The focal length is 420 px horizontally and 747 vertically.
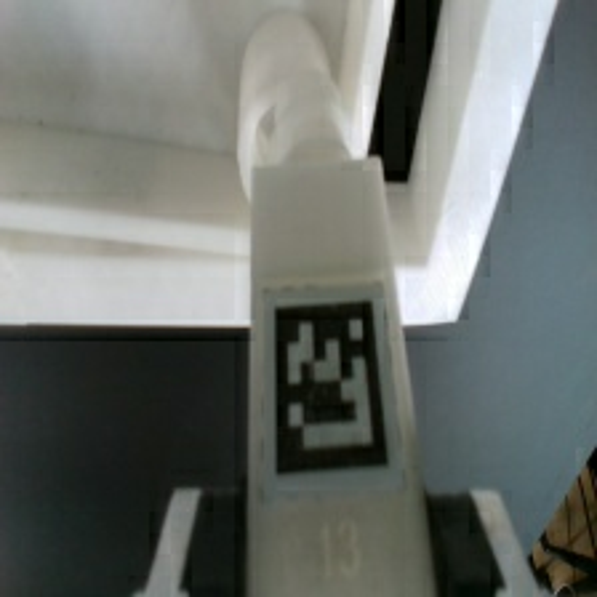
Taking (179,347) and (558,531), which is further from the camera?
(558,531)

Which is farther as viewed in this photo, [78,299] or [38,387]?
[38,387]

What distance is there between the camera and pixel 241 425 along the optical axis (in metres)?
0.24

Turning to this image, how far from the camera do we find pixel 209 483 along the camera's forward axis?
10.56 inches

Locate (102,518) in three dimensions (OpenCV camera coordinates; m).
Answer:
(-0.131, 0.083, 0.277)

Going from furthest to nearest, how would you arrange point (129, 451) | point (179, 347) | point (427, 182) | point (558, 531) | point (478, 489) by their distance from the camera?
point (558, 531), point (478, 489), point (129, 451), point (179, 347), point (427, 182)

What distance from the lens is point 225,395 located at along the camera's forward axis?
9.16 inches

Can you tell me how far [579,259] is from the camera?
209 millimetres

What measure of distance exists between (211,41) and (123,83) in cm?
3.3

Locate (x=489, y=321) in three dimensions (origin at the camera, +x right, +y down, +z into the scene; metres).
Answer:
(0.098, 0.008, 0.223)

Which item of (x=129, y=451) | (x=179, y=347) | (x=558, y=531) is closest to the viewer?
(x=179, y=347)

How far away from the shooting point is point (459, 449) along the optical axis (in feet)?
0.90

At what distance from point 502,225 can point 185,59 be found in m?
0.14

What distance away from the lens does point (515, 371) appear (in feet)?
0.80

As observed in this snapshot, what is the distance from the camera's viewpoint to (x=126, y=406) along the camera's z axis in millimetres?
230

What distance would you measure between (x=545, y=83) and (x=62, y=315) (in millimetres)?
192

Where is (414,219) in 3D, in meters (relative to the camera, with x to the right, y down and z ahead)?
(0.045, -0.017, 0.171)

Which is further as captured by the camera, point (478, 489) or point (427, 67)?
point (478, 489)

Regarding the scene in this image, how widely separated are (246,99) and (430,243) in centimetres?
7.5

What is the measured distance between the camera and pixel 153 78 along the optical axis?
0.15m

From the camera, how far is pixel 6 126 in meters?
0.15

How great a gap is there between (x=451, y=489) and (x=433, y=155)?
0.594ft

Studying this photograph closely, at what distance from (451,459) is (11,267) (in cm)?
24.8
